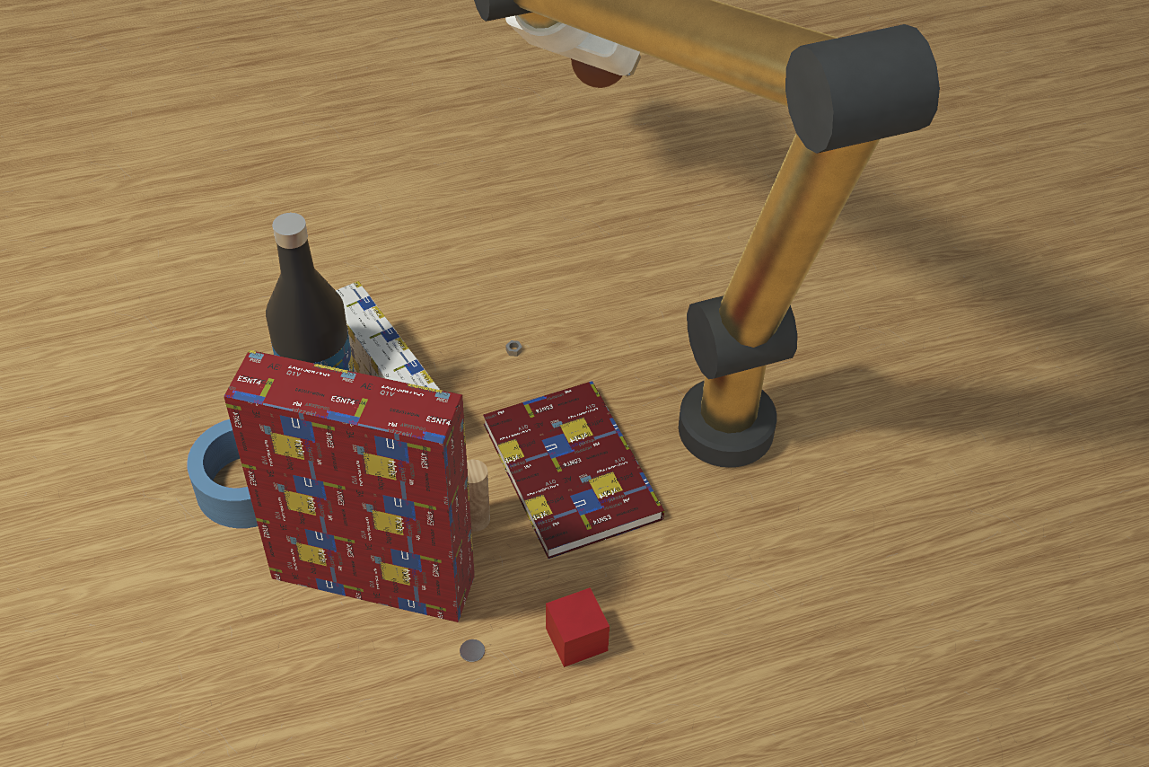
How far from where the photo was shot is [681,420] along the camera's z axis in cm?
152.3

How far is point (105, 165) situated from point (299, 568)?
697mm

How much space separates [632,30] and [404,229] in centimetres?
57.6

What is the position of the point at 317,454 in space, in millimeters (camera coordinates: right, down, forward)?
(-221, 61, 1239)

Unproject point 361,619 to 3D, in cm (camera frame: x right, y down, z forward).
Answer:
(-20.7, 22.8, 139.7)

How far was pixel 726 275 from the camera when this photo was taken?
67.22 inches

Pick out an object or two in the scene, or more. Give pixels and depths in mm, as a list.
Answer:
- book (572, 469): 1497 mm
- coin (472, 650): 1374 mm

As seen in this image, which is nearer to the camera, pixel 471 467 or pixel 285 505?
pixel 285 505

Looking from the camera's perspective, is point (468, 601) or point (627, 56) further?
point (627, 56)

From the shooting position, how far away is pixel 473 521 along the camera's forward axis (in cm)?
145.2

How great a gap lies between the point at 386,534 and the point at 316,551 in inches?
3.65

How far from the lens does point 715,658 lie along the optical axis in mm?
1376

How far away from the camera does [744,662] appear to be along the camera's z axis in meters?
1.374

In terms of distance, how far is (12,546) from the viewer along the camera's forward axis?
1.444 m

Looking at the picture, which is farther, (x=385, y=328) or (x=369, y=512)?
(x=385, y=328)

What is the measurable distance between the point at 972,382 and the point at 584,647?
0.560 m

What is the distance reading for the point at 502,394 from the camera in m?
1.583

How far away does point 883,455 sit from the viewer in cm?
153.7
